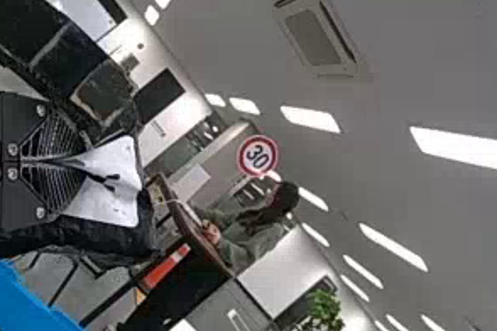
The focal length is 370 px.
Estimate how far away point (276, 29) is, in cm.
365.6
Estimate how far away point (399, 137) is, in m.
3.15
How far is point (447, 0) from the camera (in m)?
1.95
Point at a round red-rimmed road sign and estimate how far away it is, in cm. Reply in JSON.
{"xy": [257, 154], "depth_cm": 407.3}
